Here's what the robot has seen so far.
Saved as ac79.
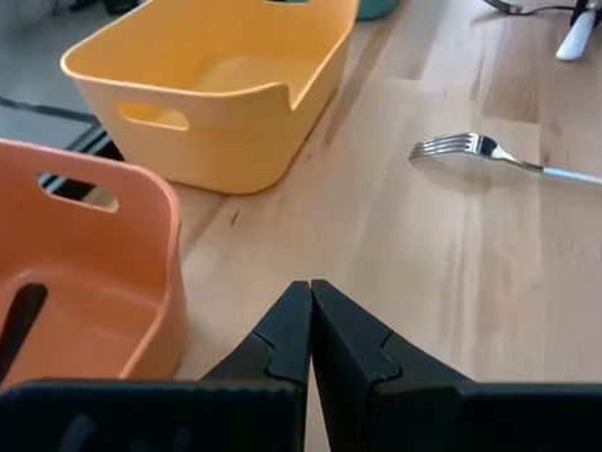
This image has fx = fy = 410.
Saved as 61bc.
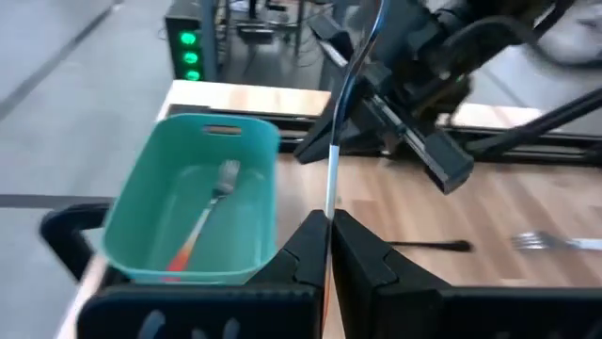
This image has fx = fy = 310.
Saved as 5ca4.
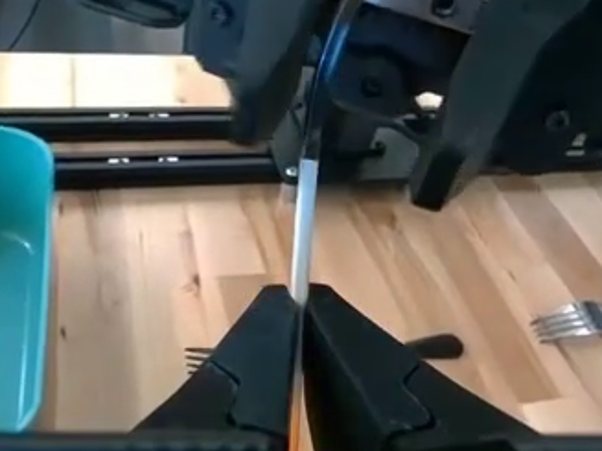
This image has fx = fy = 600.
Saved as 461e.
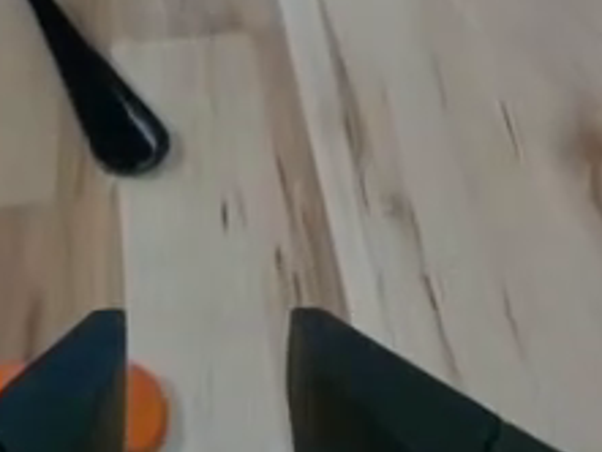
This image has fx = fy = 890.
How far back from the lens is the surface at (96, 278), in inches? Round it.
about 7 inches
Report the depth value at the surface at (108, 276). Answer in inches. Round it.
about 7 inches
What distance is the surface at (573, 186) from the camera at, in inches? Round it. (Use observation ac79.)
about 10 inches
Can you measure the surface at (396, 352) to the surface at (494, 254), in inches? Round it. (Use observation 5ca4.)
about 16 inches
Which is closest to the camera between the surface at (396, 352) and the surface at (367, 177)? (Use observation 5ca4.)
the surface at (396, 352)
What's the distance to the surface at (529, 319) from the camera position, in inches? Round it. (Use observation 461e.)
about 7 inches
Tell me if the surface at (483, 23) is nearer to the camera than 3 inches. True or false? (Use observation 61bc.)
false
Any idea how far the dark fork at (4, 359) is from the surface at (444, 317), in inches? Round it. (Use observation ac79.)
about 8 inches
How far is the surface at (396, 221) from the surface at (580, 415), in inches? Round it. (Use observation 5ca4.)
about 7 inches
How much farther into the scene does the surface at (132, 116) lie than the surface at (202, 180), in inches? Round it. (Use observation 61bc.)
about 58 inches
